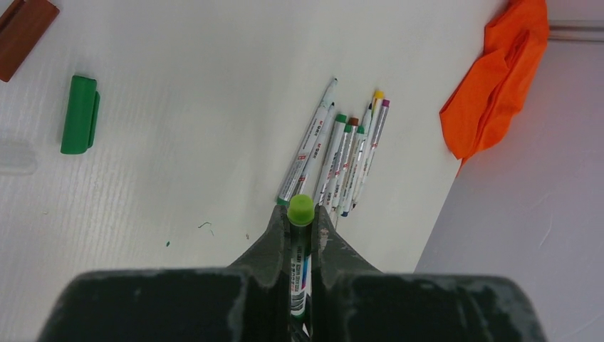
For this image, determine the depth of the surface at (387, 137). I need it in cm. -> Around 38.4 cm.
For this image, determine the depth of the surface at (82, 243). I need it in cm. -> Around 19.4 cm.
For this image, determine the depth of the surface at (573, 149). I need it in cm. -> Around 55.0 cm.
